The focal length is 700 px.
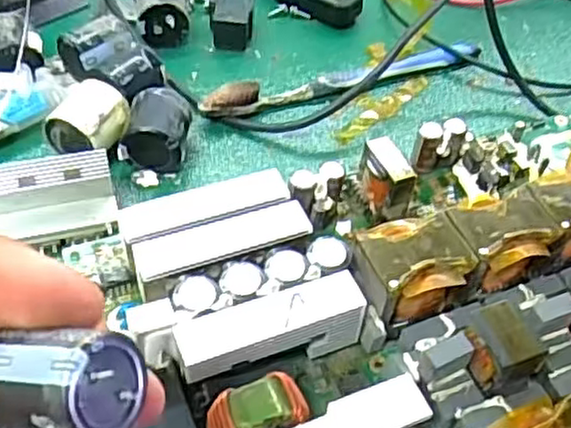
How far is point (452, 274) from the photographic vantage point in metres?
0.27

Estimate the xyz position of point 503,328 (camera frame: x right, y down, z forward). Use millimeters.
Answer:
(80, 42, 253)

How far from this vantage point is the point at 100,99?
0.34 metres

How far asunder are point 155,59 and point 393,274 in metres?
0.19

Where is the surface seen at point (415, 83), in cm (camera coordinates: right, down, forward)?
(7.7, -7.8, 41.0)

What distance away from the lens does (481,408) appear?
0.25m

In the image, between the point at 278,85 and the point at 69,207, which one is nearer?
the point at 69,207

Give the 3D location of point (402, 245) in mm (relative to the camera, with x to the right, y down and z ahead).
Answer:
(46, 12, 272)

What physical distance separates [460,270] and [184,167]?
0.503ft

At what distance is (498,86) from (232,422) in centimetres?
27.7

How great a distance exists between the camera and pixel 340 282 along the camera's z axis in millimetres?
262

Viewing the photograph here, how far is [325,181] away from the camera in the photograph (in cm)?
30.7

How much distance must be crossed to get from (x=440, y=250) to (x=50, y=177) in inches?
6.71

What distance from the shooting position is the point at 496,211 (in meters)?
0.29

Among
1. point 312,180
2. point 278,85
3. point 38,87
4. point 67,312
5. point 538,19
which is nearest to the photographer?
point 67,312

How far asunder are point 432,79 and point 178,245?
21.2 cm

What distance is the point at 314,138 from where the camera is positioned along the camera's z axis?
37.1 cm

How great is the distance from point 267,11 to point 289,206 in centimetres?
20.6

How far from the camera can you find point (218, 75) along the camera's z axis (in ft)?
1.33

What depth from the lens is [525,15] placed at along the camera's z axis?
1.537 ft

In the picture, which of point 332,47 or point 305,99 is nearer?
point 305,99

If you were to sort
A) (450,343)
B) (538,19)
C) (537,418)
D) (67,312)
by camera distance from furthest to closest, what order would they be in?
(538,19)
(450,343)
(537,418)
(67,312)

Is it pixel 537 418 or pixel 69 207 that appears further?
pixel 69 207
